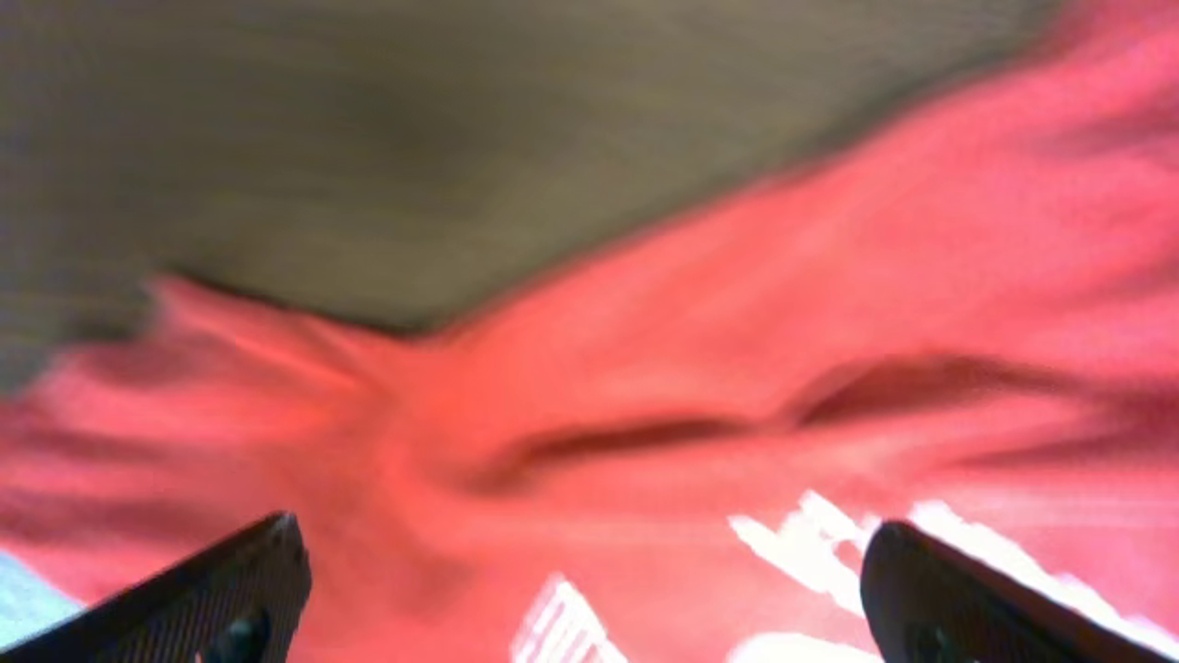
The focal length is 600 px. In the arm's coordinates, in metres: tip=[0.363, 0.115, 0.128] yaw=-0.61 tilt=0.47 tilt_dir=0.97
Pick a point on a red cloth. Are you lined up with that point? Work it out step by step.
Red cloth: at (877, 341)
Going straight down, the gripper lands at: (587, 432)
Gap right in the picture ~ 0.114 m
Gap up in the picture ~ 0.036 m
Picture right, in the arm's axes = (cos(yaw), sin(yaw)) = (cos(-0.61), sin(-0.61)) = (0.820, -0.573)
Picture up, in the arm's axes = (-sin(yaw), cos(yaw)) = (0.573, 0.820)
Move = gap right * picture right + gap up * picture up = 0.114 * (0.820, -0.573) + 0.036 * (0.573, 0.820) = (0.114, -0.036) m
Goal = tip + move = (0.363, 0.115) + (0.114, -0.036) = (0.477, 0.079) m
Length of the move = sqrt(0.114**2 + (-0.036)**2) = 0.120 m
Lined up (within 0.02 m)? 0.120 >= 0.02, so no
